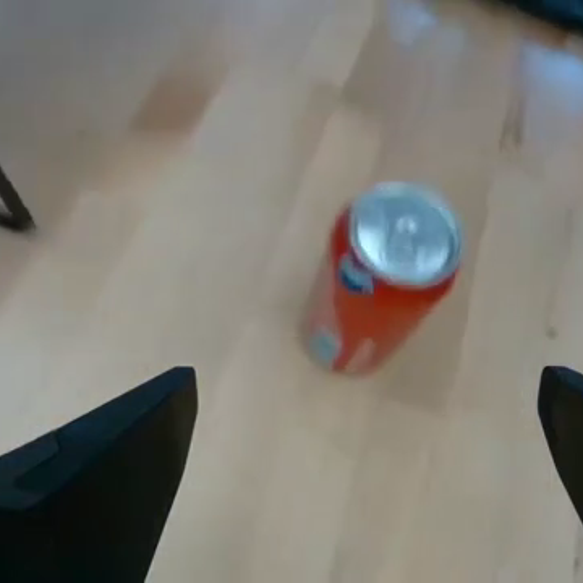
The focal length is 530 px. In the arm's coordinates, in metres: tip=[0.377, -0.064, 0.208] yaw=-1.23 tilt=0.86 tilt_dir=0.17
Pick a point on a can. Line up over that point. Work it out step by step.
Can: at (391, 264)
Where the gripper would land: (263, 507)
Gap right in the picture ≈ 0.041 m
Gap up in the picture ≈ 0.087 m
Picture right, in the arm's axes = (cos(yaw), sin(yaw)) = (cos(-1.23), sin(-1.23)) = (0.334, -0.942)
Picture up, in the arm's axes = (-sin(yaw), cos(yaw)) = (0.942, 0.334)
Move = gap right · picture right + gap up · picture up = 0.041 · (0.334, -0.942) + 0.087 · (0.942, 0.334) = (0.096, -0.010) m
Target = tip + move = (0.377, -0.064) + (0.096, -0.010) = (0.473, -0.074) m
Length of the move = √(0.096² + (-0.010)²) = 0.097 m
Lined up before moving (within 0.02 m)? 0.097 ≥ 0.02, so no
